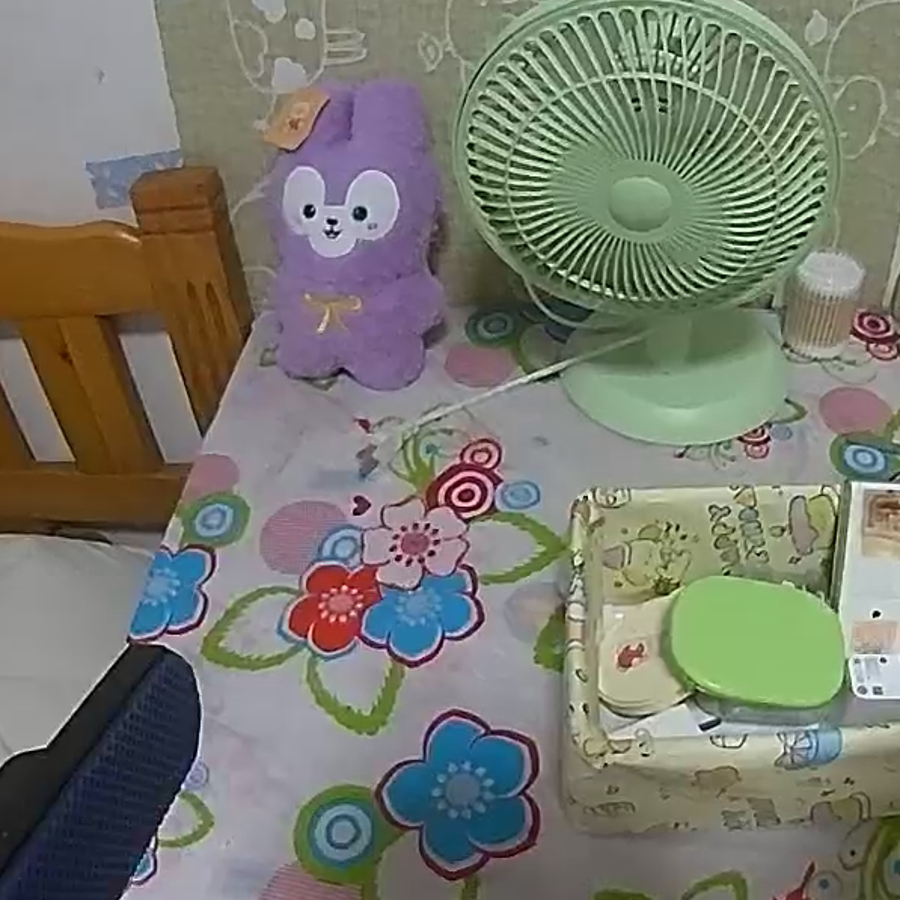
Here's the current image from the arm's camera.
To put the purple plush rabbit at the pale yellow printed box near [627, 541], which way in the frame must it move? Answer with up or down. down
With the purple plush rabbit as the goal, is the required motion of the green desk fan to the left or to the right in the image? left
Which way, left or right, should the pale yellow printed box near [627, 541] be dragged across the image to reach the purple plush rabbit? left
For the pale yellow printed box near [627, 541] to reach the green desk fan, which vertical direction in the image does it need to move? up
